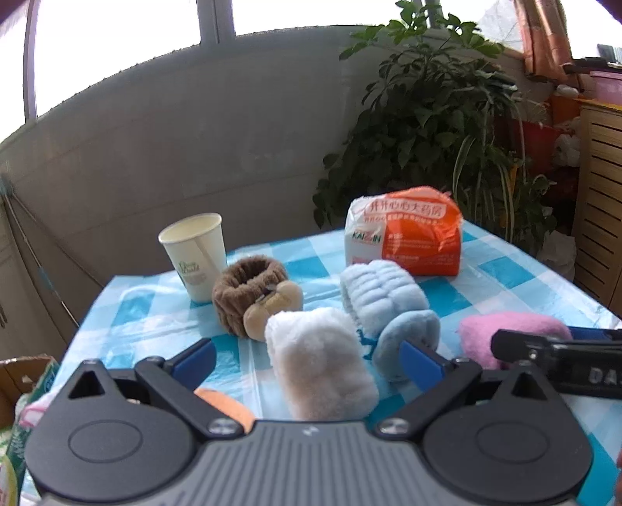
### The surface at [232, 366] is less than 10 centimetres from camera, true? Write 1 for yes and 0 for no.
0

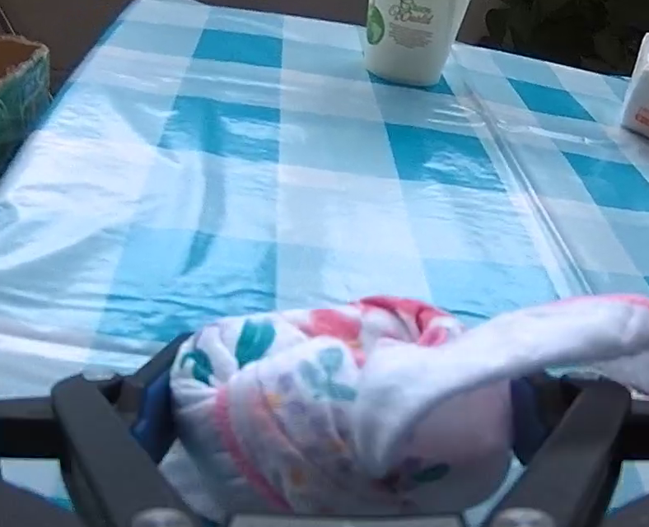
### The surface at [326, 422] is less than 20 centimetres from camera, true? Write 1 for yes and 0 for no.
1

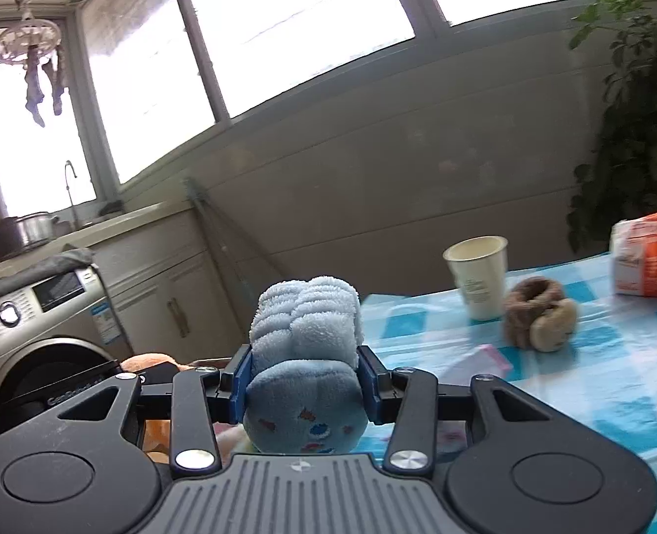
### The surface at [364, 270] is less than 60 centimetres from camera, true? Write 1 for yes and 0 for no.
0

